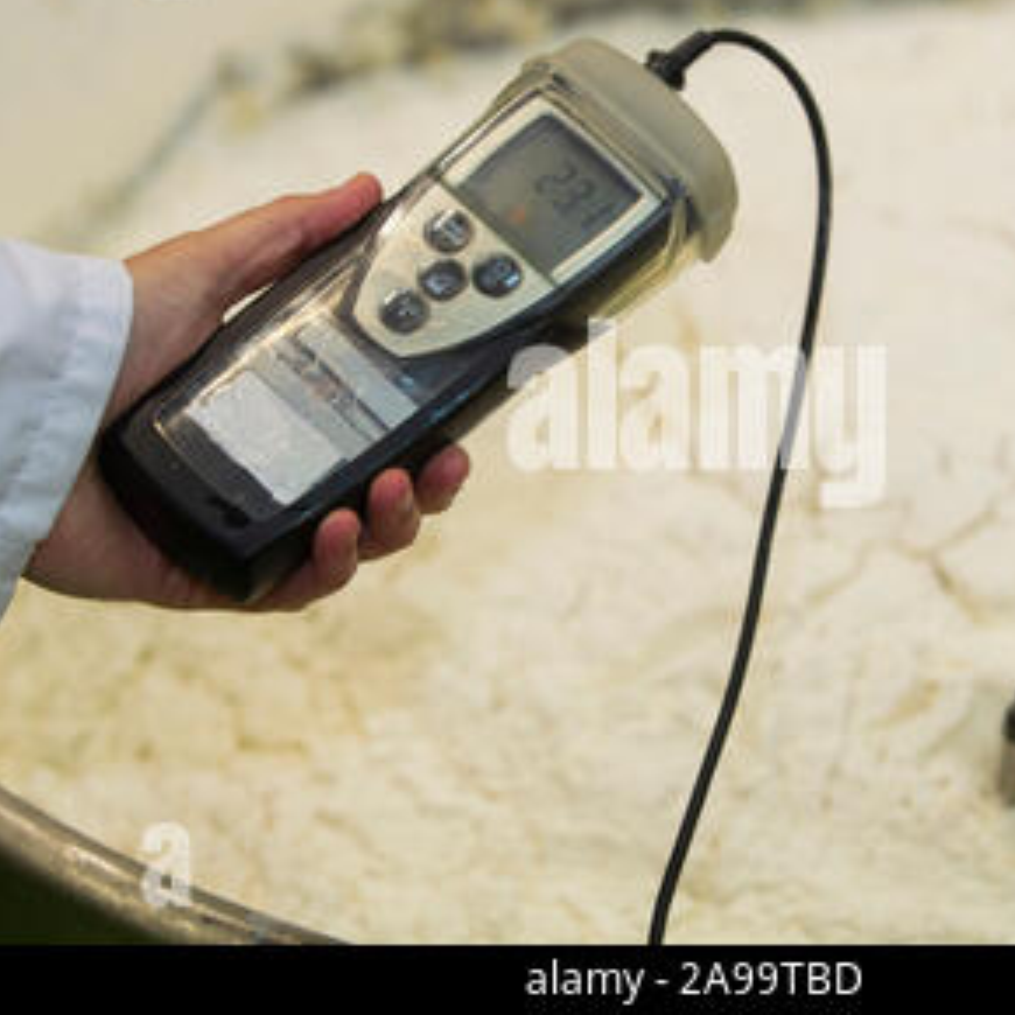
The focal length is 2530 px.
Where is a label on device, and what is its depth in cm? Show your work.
Location: (299, 411)
Opposite edges: (208, 435), (390, 383)
Size in pixels = sqrt((390 - 208)^2 + (435 - 383)^2) = 189 px
Actual size ≈ 5.4 cm
Distance from the camera = focal length * actual size / size in pixels = 2530 * 5.4 / 189 = 72.3 cm
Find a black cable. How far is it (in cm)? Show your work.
Location: (775, 484)
Opposite edges: (663, 939), (782, 57)
Size in pixels = sqrt((782 - 663)^2 + (939 - 57)^2) = 890 px
Actual size ≈ 26.5 cm
Distance from the camera = focal length * actual size / size in pixels = 2530 * 26.5 / 890 = 75.3 cm
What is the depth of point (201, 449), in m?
0.71
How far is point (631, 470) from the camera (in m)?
0.90
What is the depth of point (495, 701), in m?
0.84
